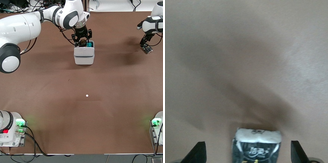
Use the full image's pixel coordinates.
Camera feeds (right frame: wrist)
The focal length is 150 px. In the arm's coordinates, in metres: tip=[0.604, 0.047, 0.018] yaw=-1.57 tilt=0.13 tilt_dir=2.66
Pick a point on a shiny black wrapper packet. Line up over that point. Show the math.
Shiny black wrapper packet: pixel (255, 155)
Going straight down, the gripper lands at: (248, 143)
Offset right in the image ≈ 0.008 m
Offset up in the image ≈ -0.010 m
Image right, in the arm's axes = (cos(yaw), sin(yaw)) = (cos(-1.57), sin(-1.57)) = (0.001, -1.000)
Image up, in the arm's axes = (-sin(yaw), cos(yaw)) = (1.000, 0.001)
Move = offset right × image right + offset up × image up = 0.008 × (0.001, -1.000) + (-0.010) × (1.000, 0.001) = (-0.010, -0.008) m
New position = tip + move = (0.604, 0.047) + (-0.010, -0.008) = (0.594, 0.039) m
Distance to move = √((-0.010)² + (-0.008)²) = 0.013 m
Lined up already (within 0.02 m)? 0.013 < 0.02, so yes
